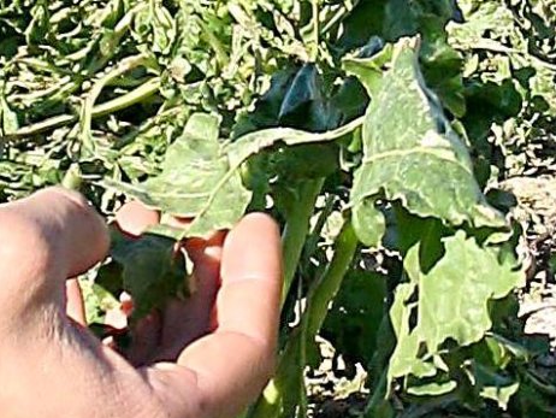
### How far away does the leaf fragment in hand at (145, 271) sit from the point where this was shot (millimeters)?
897 mm.

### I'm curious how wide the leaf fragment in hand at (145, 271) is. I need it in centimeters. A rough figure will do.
3 cm.

